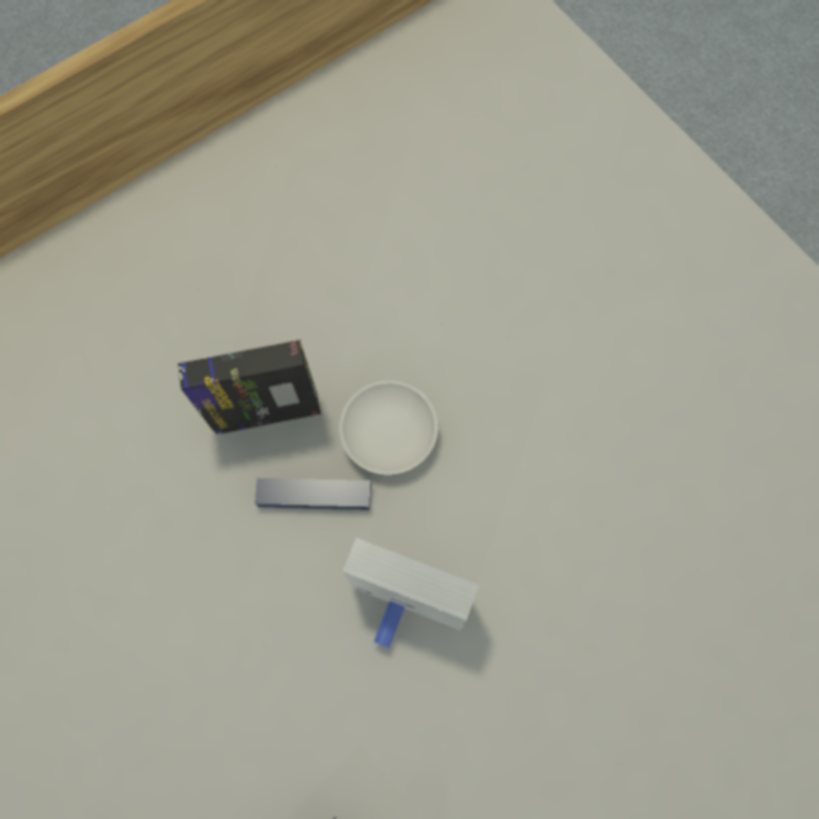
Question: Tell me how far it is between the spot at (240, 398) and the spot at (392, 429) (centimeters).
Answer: 16

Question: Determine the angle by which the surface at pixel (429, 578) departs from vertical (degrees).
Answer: 90

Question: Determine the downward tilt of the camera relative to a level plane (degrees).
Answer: 71

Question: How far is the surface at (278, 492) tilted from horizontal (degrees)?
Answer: 0

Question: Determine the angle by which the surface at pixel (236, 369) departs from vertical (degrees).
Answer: 89

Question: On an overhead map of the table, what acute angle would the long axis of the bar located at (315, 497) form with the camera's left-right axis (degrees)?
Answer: 2

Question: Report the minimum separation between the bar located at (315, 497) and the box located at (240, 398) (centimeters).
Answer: 6

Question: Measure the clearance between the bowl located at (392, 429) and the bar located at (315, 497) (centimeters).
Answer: 1

